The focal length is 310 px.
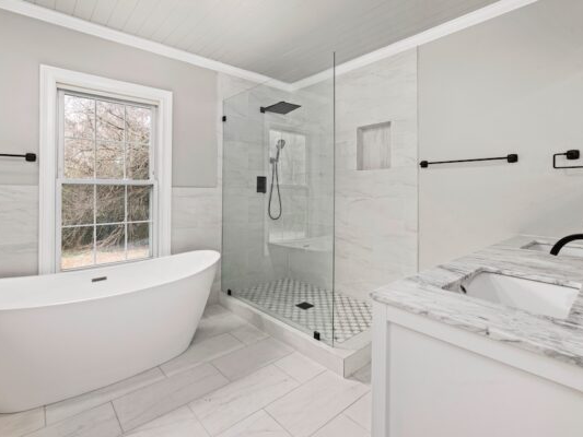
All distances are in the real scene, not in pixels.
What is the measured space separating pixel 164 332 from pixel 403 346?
1.69 metres

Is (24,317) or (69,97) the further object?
(69,97)

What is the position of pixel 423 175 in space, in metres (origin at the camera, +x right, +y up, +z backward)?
(1.14, 0.37, -2.67)

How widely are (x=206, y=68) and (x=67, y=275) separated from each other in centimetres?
224

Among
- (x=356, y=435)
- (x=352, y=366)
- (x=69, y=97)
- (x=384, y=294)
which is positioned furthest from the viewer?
(x=69, y=97)

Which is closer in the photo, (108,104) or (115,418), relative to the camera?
(115,418)

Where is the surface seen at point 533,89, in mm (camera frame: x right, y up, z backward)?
(1598, 858, -2064)

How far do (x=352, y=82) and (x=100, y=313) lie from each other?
117 inches

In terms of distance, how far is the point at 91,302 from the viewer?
1.69m

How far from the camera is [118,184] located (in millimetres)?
2684

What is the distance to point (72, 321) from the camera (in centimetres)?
165

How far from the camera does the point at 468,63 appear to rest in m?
2.36

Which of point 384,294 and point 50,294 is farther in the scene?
point 50,294

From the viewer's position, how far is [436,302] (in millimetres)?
884

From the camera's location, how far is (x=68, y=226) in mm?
2460

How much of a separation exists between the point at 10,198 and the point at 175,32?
1774 millimetres

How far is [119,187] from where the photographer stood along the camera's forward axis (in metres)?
2.73

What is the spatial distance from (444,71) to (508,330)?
2405 millimetres

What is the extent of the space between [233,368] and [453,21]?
3.04m

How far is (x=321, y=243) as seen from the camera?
2.72 m

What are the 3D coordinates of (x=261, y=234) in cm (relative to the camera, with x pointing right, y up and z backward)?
(-31, -16, -318)

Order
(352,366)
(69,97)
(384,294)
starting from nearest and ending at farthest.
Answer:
1. (384,294)
2. (352,366)
3. (69,97)

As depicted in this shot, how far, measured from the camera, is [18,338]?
1.53 metres
